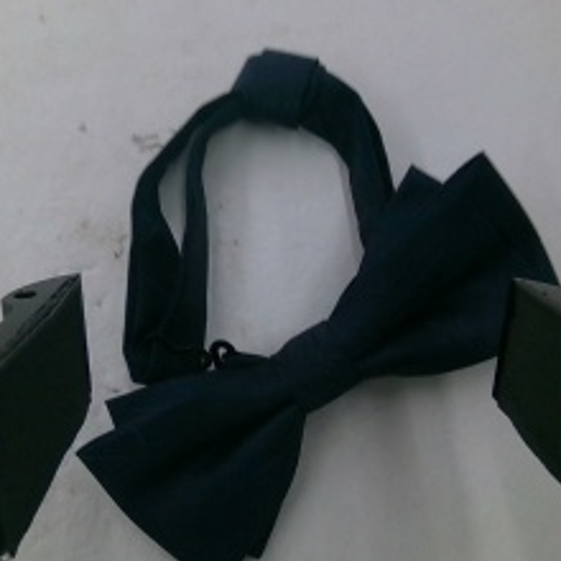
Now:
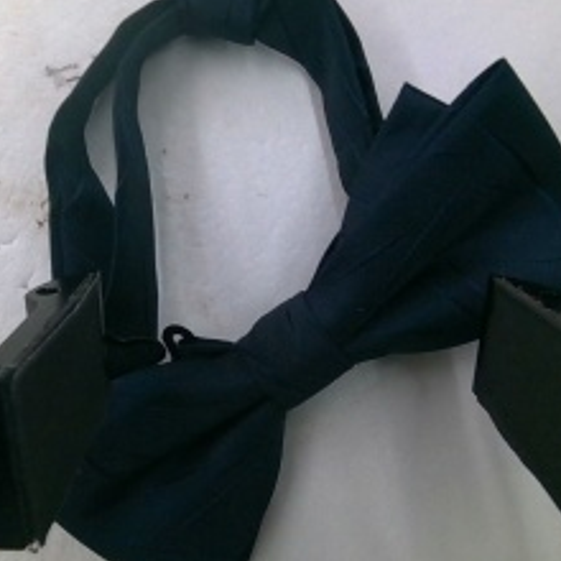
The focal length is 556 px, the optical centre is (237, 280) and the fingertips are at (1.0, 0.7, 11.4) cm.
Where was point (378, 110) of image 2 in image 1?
[391, 185]
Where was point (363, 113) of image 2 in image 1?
[379, 186]
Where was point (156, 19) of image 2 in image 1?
[223, 105]
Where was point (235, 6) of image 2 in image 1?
[286, 101]
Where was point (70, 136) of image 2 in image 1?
[150, 188]
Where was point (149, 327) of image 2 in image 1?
[198, 340]
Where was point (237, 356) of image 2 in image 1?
[270, 366]
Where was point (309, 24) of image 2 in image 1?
[342, 117]
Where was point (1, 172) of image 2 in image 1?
[89, 213]
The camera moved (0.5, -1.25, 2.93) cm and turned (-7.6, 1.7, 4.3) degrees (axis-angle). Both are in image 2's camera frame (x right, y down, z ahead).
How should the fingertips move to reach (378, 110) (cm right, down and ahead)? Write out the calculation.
In image 1: (391, 185)
Lens distortion: small
With the camera's turn undone = (391, 185) rotated by (7.6, -1.7, -4.3) degrees = (368, 97)
Shift in y = 97 - 110 = -13 px
Pixels from centre = 97 - 280 = -183 px
Depth = (focal length * move down - pixels from centre * move ahead) / shift = (556 * (-1.25) - (-183) * 2.93) / (-13) = (-695 - (-536.19)) / (-13) = -158.81 / (-13) = 12.2 cm
Right of the camera = (x - centre x) * depth / focal length = (378 - 237) * 12.2 / 556 = 3.1 cm
Down from the camera = (y - centre y) * depth / focal length = (110 - 280) * 12.2 / 556 = -3.7 cm
From the fingertips = (right, down, depth) - fingertips = (3.1, -3.7, 12.2) - (1.0, 0.7, 11.4) = (2.1, -4.4, 0.8) cm
Would the fingertips close on that exact spot? no
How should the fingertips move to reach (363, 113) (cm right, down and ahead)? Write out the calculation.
In image 1: (379, 186)
Lens distortion: small
With the camera's turn undone = (379, 186) rotated by (7.6, -1.7, -4.3) degrees = (356, 99)
Shift in y = 99 - 113 = -14 px
Pixels from centre = 99 - 280 = -181 px
Depth = (focal length * move down - pixels from centre * move ahead) / shift = (556 * (-1.25) - (-181) * 2.93) / (-14) = (-695 - (-530.33)) / (-14) = -164.67 / (-14) = 11.8 cm
Right of the camera = (x - centre x) * depth / focal length = (363 - 237) * 11.8 / 556 = 2.7 cm
Down from the camera = (y - centre y) * depth / focal length = (113 - 280) * 11.8 / 556 = -3.5 cm
From the fingertips = (right, down, depth) - fingertips = (2.7, -3.5, 11.8) - (1.0, 0.7, 11.4) = (1.7, -4.2, 0.4) cm
Would the fingertips close on that exact spot? no
